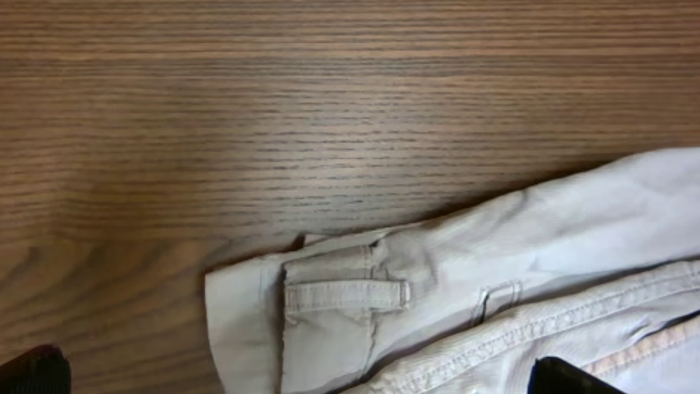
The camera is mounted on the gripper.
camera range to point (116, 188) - 22.7 cm.
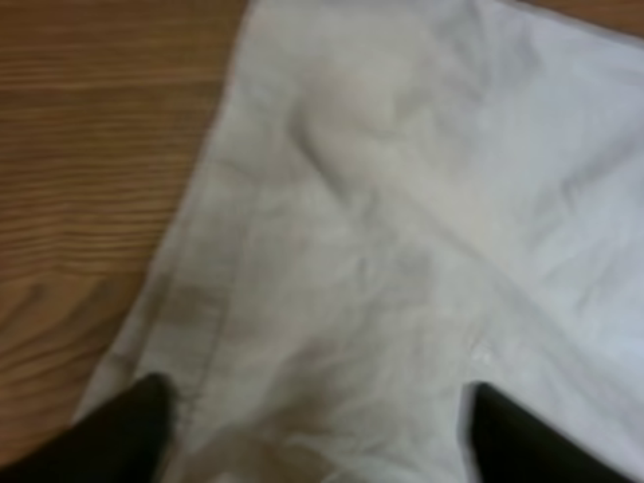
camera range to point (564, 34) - 22.4 cm.
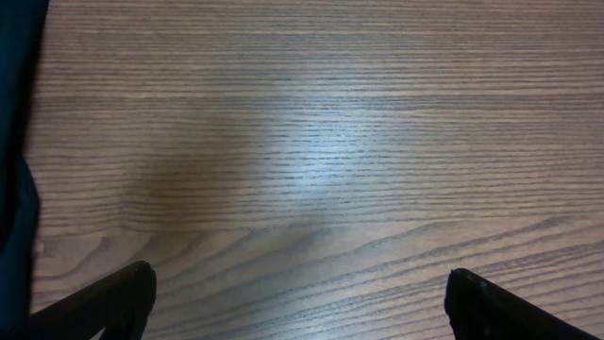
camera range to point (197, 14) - 20.2 cm.
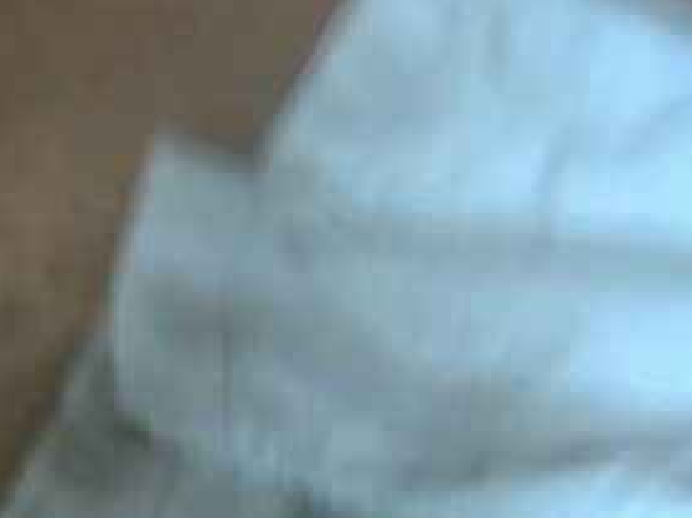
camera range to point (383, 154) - 24.2 cm.
